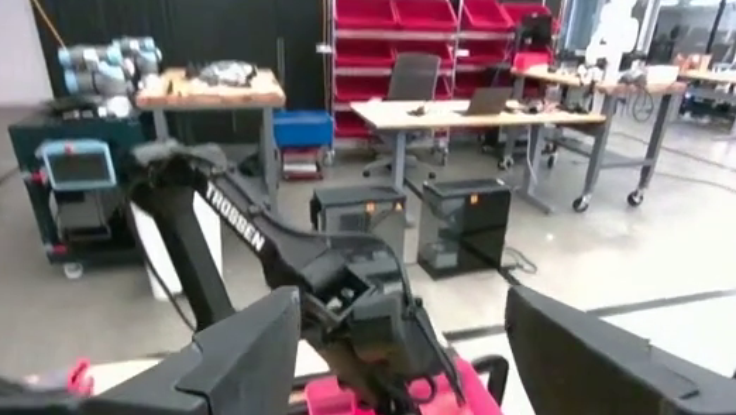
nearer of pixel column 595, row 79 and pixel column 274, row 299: Pixel column 274, row 299
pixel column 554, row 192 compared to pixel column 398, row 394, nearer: Pixel column 398, row 394
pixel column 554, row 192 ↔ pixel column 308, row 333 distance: 4.13 metres
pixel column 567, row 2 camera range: 5.19 metres
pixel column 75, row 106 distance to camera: 2.44 metres
